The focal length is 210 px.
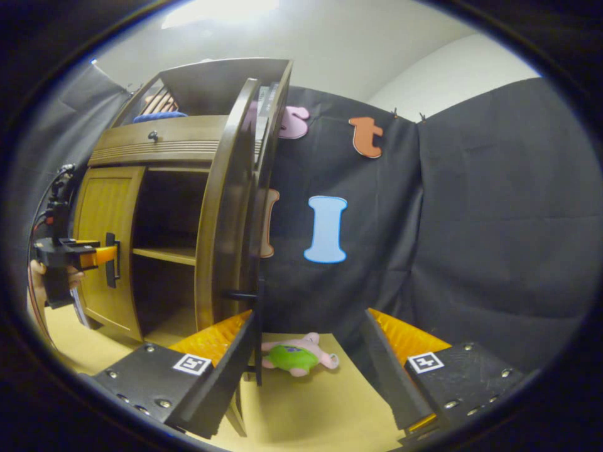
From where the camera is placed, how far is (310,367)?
0.432 m

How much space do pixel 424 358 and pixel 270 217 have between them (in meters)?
0.784

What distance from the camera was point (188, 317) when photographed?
22.45 inches

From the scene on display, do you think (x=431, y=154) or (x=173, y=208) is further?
(x=431, y=154)

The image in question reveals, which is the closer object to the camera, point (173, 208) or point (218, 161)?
point (218, 161)

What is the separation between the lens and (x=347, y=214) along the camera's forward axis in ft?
2.823

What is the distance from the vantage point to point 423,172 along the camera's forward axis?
36.10 inches

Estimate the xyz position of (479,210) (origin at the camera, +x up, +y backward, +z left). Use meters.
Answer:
(0.078, -0.578, -0.717)

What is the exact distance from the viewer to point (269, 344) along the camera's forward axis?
535mm

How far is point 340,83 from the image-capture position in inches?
68.44

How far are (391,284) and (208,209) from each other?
94.4 cm

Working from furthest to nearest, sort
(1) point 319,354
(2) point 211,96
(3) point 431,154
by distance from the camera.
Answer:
1. (3) point 431,154
2. (2) point 211,96
3. (1) point 319,354

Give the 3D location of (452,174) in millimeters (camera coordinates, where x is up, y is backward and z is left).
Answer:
(289, -737, -717)

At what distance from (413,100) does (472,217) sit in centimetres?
125.3

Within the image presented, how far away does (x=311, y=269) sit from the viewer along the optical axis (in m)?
0.815

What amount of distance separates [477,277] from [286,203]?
0.853 meters

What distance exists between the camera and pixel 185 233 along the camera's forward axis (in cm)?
71.3
